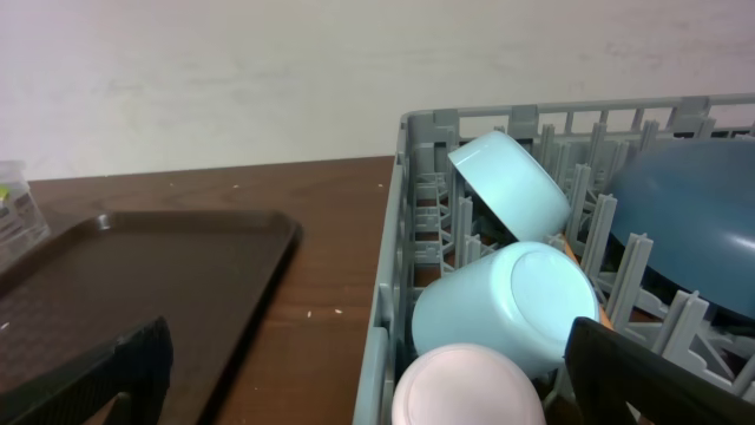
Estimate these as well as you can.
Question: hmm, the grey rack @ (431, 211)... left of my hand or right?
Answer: right

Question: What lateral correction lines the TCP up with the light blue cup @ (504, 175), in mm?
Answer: right: 97 millimeters

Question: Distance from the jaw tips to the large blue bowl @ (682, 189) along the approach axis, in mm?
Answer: 176 millimeters

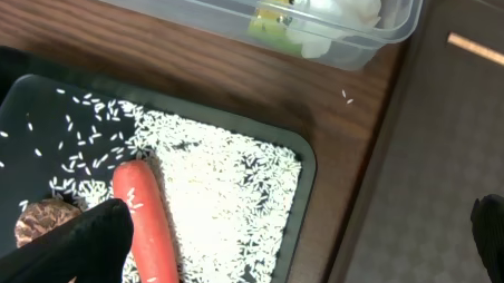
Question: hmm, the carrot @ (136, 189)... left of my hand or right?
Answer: left

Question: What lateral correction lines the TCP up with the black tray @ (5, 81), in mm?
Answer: left: 241 millimeters

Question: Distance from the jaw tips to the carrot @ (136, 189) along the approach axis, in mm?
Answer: 127 millimeters

